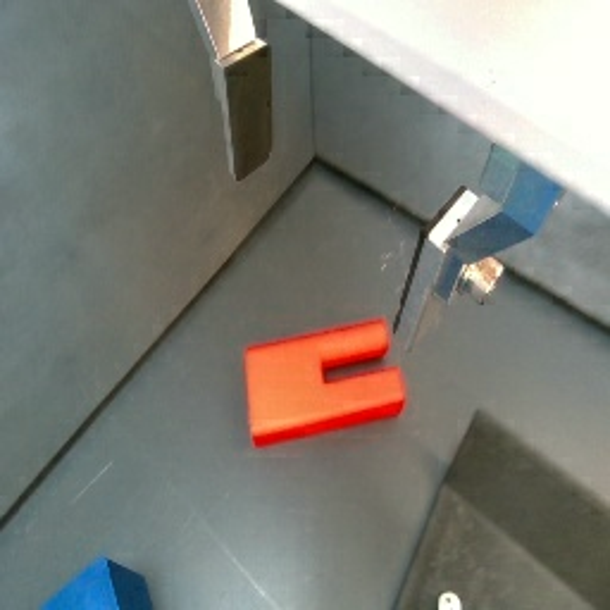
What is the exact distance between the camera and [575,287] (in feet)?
0.91

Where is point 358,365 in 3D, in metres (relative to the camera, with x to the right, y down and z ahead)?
(0.044, 0.032, 0.272)

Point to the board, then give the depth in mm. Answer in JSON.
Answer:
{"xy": [96, 589], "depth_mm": 170}

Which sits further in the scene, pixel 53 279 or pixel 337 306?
pixel 337 306

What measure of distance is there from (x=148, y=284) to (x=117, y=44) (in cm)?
13.2

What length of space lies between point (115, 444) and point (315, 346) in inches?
5.73

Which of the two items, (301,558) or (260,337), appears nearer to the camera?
(301,558)

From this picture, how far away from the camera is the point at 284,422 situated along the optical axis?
23.6cm

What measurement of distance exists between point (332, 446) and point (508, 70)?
21.0 centimetres

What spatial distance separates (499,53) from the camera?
0.207 ft

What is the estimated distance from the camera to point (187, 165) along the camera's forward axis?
294 mm

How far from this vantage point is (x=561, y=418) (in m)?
0.25

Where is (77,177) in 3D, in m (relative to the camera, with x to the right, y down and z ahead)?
(-0.150, -0.066, 0.251)

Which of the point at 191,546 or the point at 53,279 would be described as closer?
the point at 191,546

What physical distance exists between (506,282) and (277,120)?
224 mm

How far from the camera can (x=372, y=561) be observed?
216 millimetres

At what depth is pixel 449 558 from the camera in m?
0.21

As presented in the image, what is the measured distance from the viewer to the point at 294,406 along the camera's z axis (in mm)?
240
